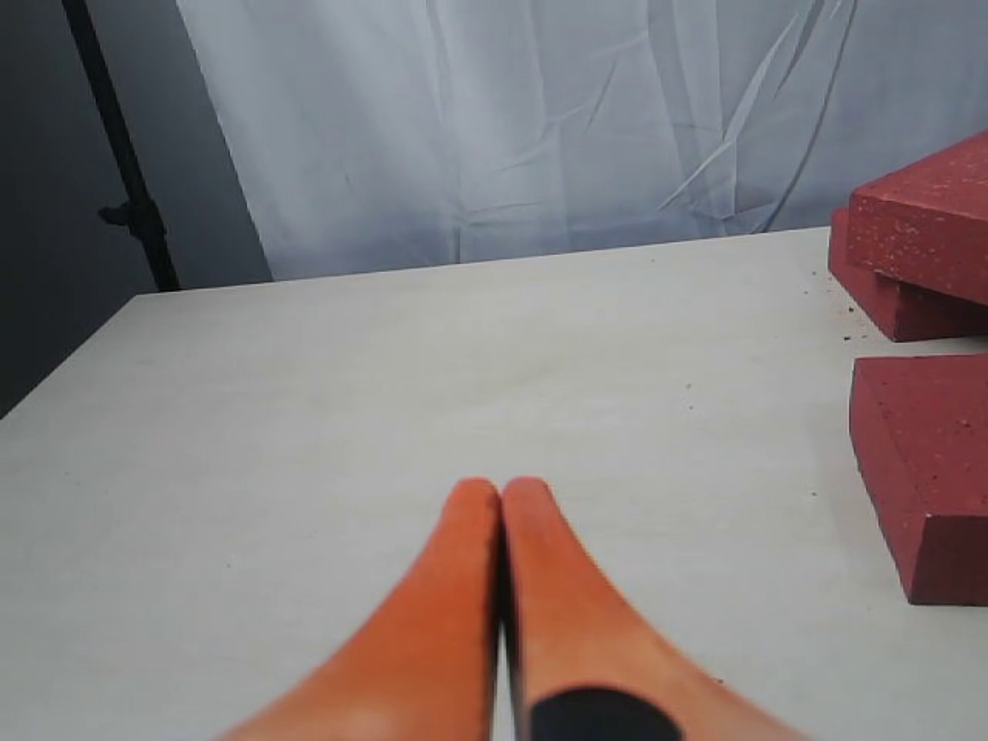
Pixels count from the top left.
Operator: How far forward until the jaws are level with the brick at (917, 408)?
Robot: 0.218 metres more.
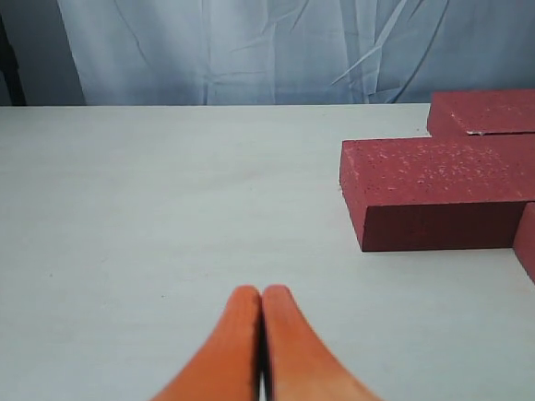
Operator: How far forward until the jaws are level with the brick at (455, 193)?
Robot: 0.260 metres more.
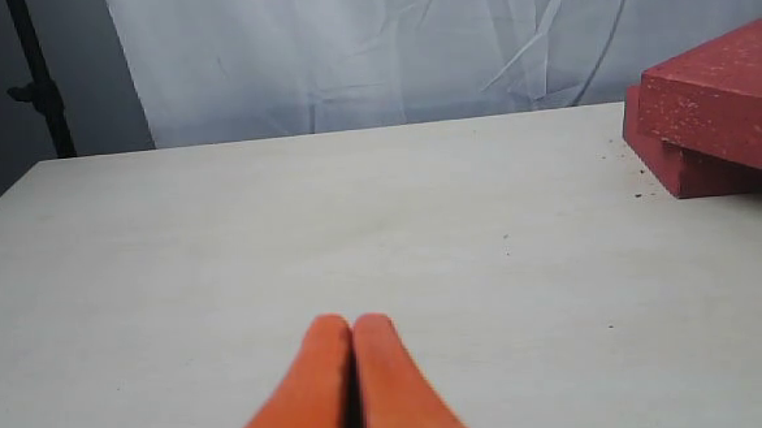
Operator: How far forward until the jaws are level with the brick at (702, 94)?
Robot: 0.349 metres more.
